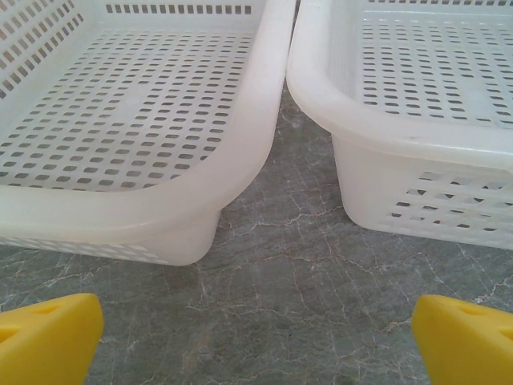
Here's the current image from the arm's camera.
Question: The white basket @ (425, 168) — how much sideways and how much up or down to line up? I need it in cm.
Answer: 5.7 to the right / 3.3 up

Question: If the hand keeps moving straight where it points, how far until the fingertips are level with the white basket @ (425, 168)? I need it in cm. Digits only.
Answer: 3.1

